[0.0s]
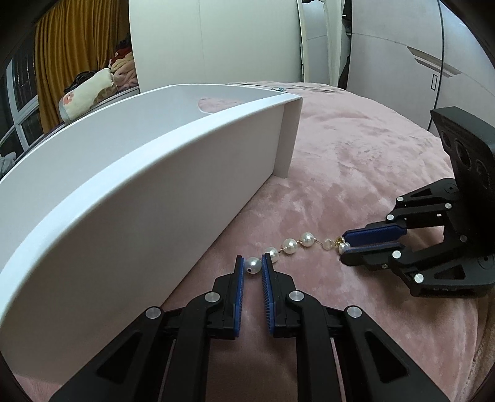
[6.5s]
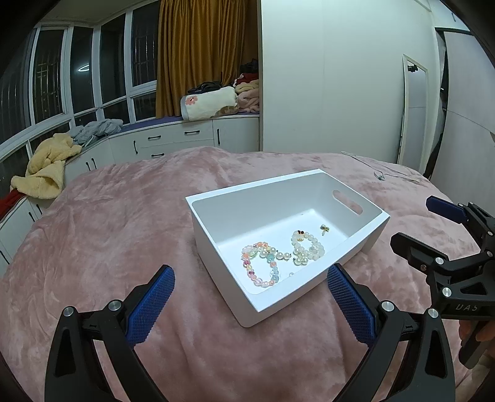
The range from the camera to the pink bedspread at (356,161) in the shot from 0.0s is 23.2 cm.
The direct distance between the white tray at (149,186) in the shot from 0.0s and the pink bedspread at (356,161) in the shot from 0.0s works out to 26.3 cm.
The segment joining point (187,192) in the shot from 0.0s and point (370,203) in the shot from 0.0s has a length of 18.9 cm.
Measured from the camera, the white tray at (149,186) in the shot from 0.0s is 5.6 cm away.
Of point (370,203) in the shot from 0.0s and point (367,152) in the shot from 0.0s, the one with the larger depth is point (367,152) in the shot from 0.0s.
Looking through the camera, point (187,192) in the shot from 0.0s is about 7.9 cm away.
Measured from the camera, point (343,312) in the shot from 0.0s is 6.5 cm away.
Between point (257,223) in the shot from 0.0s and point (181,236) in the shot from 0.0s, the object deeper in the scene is point (257,223) in the shot from 0.0s.
